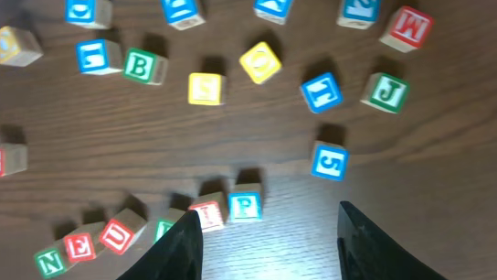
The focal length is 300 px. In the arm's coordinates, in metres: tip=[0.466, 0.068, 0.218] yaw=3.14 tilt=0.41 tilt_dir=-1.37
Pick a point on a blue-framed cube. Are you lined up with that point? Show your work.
Blue-framed cube: pixel (322, 92)
Spot straight below the gripper: (280, 149)
Offset right in the picture ≈ 0.039 m
Offset up in the picture ≈ 0.057 m
Picture right, in the arm's axes = (cos(yaw), sin(yaw)) = (cos(3.14), sin(3.14)) = (-1.000, 0.002)
Picture up, in the arm's axes = (-sin(yaw), cos(yaw)) = (-0.002, -1.000)
Move = offset right * picture right + offset up * picture up = 0.039 * (-1.000, 0.002) + 0.057 * (-0.002, -1.000) = (-0.039, -0.057) m
Target = tip + move = (0.466, 0.068) + (-0.039, -0.057) = (0.427, 0.011) m
Distance to move = sqrt((-0.039)^2 + (-0.057)^2) = 0.069 m
Lined up (within 0.02 m)? 0.069 >= 0.02, so no
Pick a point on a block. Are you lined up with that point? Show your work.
Block: pixel (13, 46)
Spot straight below the gripper: (280, 149)
Offset right in the picture ≈ -0.276 m
Offset up in the picture ≈ 0.106 m
Picture right, in the arm's axes = (cos(yaw), sin(yaw)) = (cos(3.14), sin(3.14)) = (-1.000, 0.002)
Picture up, in the arm's axes = (-sin(yaw), cos(yaw)) = (-0.002, -1.000)
Move = offset right * picture right + offset up * picture up = -0.276 * (-1.000, 0.002) + 0.106 * (-0.002, -1.000) = (0.276, -0.107) m
Target = tip + move = (0.466, 0.068) + (0.276, -0.107) = (0.742, -0.039) m
Distance to move = sqrt(0.276^2 + (-0.107)^2) = 0.296 m
Lined up (within 0.02 m)? 0.296 >= 0.02, so no
